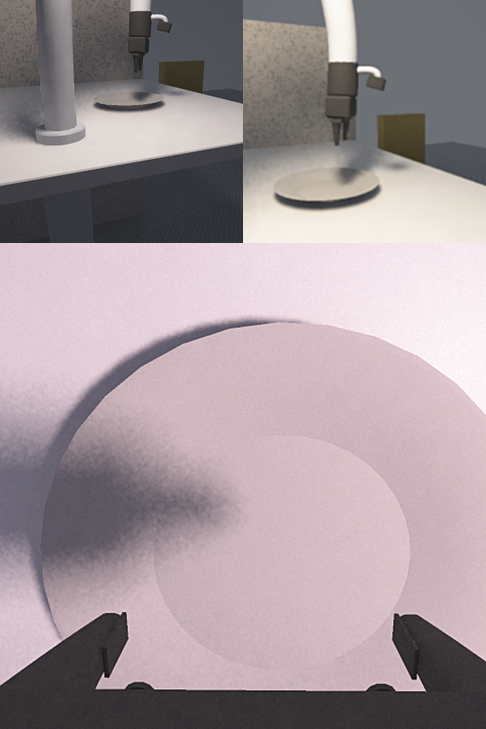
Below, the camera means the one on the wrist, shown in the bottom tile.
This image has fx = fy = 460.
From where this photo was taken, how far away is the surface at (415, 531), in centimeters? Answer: Close to 20.3 centimeters.
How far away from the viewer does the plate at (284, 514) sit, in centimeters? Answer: Close to 20.4 centimeters.
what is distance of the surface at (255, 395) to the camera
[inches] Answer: About 7.2 inches from the camera.
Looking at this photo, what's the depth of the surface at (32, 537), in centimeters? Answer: The surface at (32, 537) sits about 21.4 centimeters away.
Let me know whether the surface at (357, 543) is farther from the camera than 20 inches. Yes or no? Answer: no
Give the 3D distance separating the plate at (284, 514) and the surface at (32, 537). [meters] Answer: They're about 0.116 meters apart.
